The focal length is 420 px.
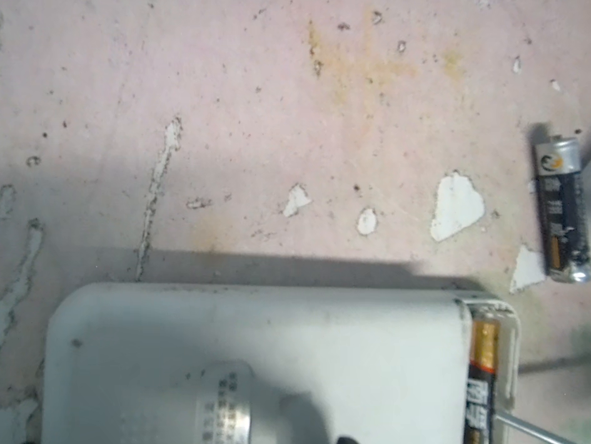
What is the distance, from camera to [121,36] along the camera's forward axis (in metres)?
0.09

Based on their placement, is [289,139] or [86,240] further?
[289,139]

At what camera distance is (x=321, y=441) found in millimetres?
102

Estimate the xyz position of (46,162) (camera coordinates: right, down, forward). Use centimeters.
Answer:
(-5.7, -1.3, 8.5)

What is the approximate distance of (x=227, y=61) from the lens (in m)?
0.11

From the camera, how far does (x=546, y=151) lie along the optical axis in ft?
0.51

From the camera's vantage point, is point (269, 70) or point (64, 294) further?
point (269, 70)

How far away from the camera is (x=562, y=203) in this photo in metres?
0.16

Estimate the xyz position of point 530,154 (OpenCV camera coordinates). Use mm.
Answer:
(71, -20, 160)

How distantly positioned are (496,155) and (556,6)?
2.01 inches

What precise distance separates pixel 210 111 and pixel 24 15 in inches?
1.88

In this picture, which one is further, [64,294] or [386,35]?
[386,35]

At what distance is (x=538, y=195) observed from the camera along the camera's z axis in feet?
0.53

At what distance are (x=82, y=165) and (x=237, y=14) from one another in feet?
0.18

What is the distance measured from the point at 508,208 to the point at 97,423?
137 mm

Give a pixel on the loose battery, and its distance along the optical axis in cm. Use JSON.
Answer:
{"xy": [561, 210], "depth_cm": 15.6}

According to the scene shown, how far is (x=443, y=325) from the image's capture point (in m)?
0.12

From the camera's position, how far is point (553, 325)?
6.67 inches
